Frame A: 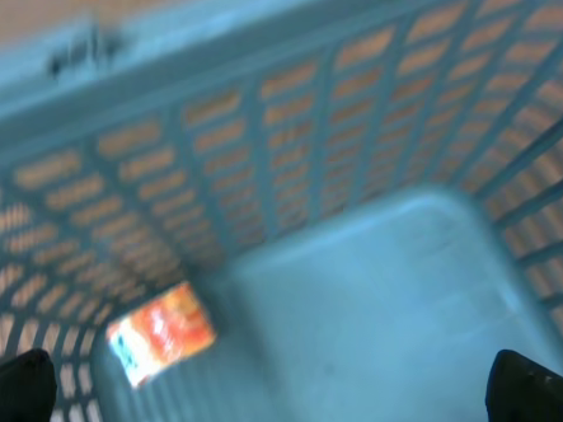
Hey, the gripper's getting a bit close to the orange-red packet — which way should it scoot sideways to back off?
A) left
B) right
B
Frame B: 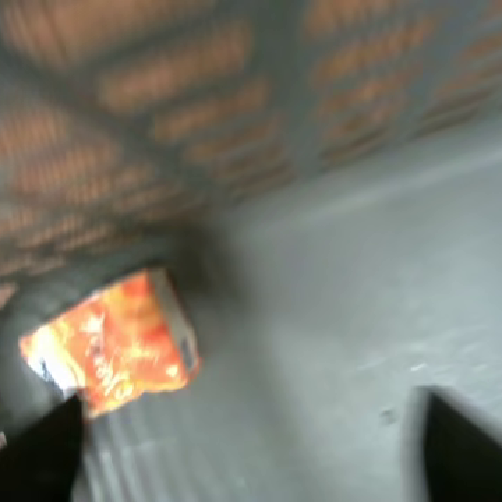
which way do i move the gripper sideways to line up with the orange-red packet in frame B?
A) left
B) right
A
